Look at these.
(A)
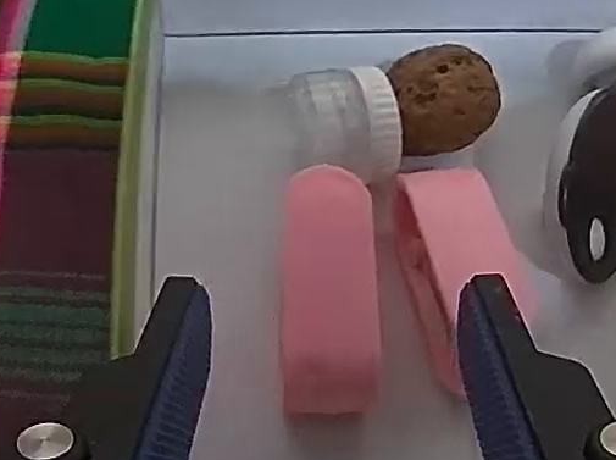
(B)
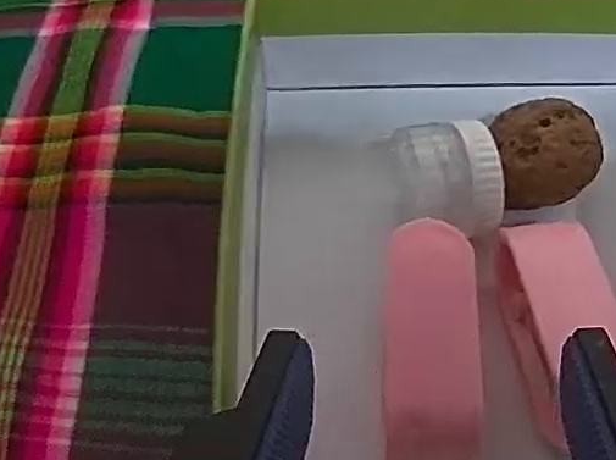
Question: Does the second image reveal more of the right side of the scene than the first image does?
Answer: no

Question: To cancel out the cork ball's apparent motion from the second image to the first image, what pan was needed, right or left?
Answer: left

